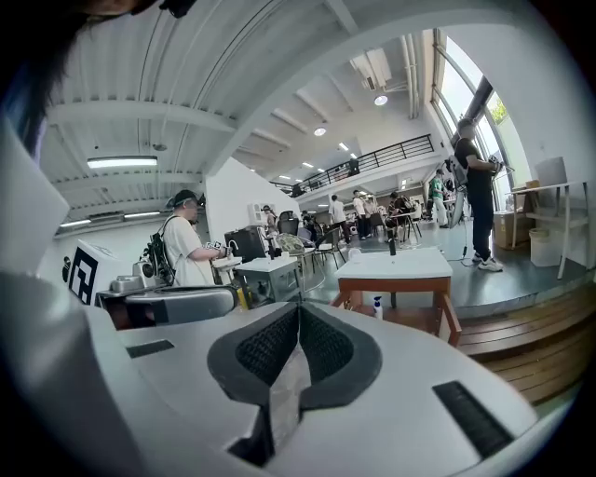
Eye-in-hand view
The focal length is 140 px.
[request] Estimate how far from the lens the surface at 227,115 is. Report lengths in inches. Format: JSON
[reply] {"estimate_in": 62}
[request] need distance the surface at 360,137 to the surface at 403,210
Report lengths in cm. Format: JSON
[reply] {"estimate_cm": 465}
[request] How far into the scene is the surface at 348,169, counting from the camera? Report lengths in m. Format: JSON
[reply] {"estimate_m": 6.38}
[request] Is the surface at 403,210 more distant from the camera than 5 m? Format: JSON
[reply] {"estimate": false}
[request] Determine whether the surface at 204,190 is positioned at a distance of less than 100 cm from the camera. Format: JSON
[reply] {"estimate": false}
